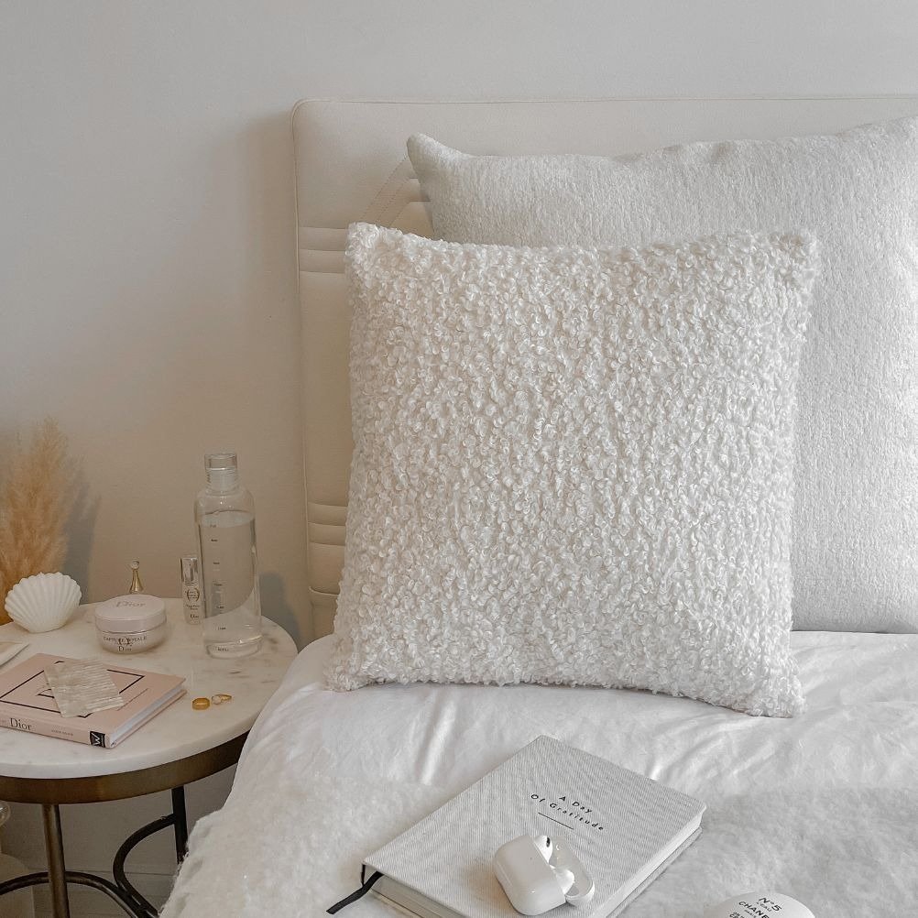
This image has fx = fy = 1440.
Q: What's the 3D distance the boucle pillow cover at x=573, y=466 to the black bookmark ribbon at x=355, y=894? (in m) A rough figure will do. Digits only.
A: 0.4
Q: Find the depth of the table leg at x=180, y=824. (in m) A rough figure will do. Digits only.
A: 1.6
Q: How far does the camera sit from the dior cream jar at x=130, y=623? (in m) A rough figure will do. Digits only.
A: 1.5
